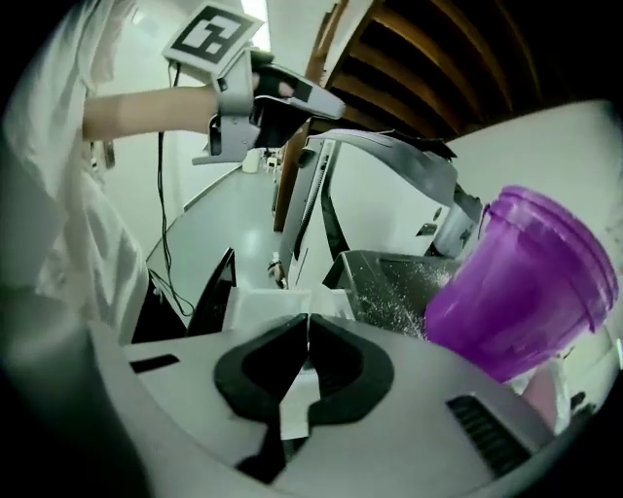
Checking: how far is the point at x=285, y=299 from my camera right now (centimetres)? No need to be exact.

18 cm

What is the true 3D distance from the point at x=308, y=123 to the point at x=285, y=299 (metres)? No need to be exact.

1.45 m

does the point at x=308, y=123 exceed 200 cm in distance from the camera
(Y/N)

N

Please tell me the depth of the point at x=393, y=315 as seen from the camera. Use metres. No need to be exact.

0.14 m

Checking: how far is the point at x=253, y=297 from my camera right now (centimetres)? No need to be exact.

17 cm

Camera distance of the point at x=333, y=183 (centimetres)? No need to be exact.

47 cm

